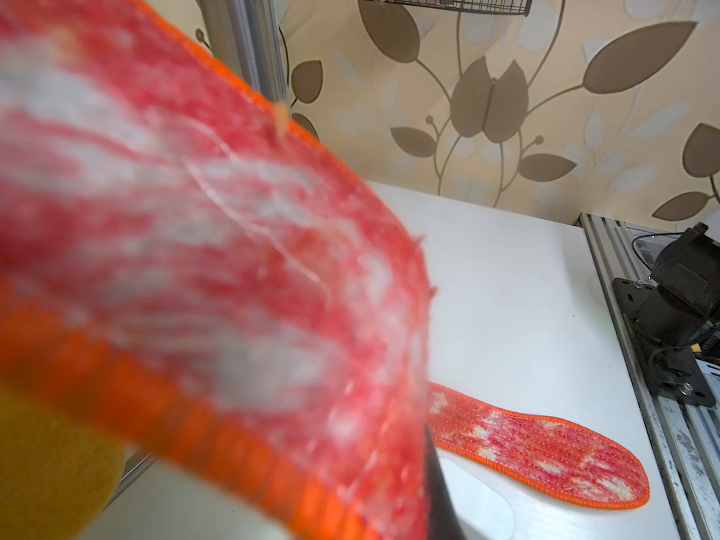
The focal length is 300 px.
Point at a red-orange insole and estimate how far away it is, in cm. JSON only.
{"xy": [546, 451], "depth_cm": 30.1}
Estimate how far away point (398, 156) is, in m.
0.719
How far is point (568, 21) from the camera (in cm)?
50.2
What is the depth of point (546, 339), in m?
0.407
